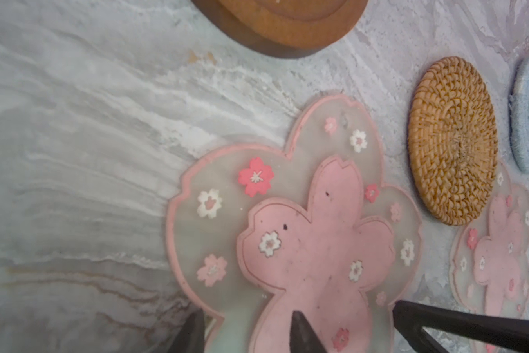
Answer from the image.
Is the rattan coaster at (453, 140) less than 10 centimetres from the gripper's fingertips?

no

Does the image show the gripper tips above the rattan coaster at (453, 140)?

no

